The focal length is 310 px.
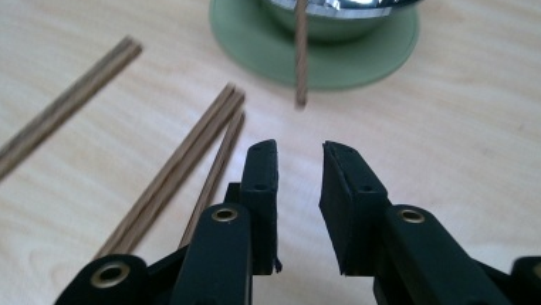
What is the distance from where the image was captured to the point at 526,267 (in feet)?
0.185

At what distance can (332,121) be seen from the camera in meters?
0.194

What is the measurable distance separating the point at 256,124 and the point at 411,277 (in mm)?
146

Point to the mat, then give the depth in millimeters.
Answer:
(330, 65), 210 millimeters

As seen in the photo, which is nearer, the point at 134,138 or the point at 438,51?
the point at 134,138

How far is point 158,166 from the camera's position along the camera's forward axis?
177 mm

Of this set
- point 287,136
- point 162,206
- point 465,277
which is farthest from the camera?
point 287,136

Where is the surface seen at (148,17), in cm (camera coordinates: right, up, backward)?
(-9.3, 10.3, -23.7)

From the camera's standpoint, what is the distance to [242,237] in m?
0.063

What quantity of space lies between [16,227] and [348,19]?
20.7 cm

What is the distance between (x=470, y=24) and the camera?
24.1 centimetres

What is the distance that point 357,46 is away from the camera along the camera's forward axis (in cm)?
21.9

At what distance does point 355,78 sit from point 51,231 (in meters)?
0.198

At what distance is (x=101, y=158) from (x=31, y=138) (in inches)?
1.76

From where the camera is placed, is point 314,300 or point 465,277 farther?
point 314,300

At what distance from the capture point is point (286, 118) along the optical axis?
19.4 centimetres

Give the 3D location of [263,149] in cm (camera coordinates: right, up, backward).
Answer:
(-0.2, 0.1, -9.6)

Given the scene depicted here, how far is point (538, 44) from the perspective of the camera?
23.2 cm

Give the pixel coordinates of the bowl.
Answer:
(337, 4)
